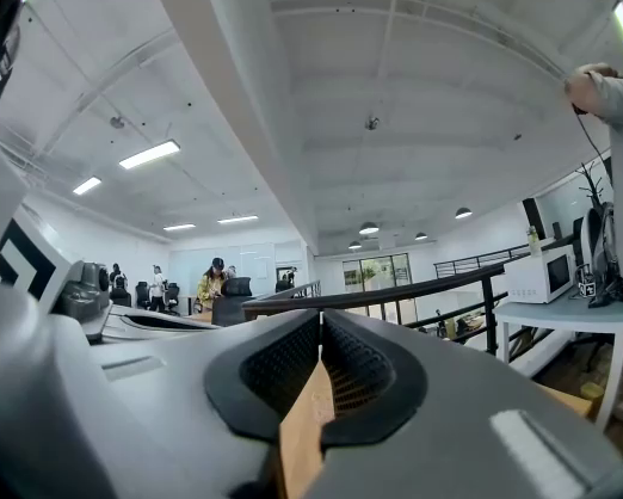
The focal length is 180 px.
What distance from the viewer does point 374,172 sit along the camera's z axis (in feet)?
13.81

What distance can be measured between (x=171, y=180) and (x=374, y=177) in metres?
5.41

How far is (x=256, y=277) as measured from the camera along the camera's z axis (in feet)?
18.82

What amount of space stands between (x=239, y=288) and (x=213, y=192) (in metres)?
4.35

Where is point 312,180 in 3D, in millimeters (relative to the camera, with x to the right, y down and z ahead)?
(1, -1796, 4510)

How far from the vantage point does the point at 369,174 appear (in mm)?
4296

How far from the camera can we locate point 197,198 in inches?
197.22

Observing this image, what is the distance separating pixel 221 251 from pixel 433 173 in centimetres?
714.4

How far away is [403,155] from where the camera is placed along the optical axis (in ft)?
11.57

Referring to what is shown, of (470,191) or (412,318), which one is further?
(412,318)

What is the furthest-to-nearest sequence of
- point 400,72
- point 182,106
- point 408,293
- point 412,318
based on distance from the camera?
1. point 412,318
2. point 182,106
3. point 400,72
4. point 408,293

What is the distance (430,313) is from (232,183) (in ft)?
31.85

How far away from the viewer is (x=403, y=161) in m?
3.75

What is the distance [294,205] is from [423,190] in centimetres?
483.6

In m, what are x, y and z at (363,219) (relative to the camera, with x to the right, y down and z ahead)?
(2.044, -1.182, 6.845)

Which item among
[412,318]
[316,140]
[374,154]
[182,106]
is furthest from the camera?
[412,318]

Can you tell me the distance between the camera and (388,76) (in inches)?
67.81

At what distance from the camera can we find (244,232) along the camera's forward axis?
6.06 m

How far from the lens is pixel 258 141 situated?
126.0 cm

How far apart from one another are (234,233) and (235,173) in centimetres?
250.7

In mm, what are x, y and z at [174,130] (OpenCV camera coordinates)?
(-2509, -2024, 2406)

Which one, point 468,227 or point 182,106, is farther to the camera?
point 468,227

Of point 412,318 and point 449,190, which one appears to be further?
point 412,318
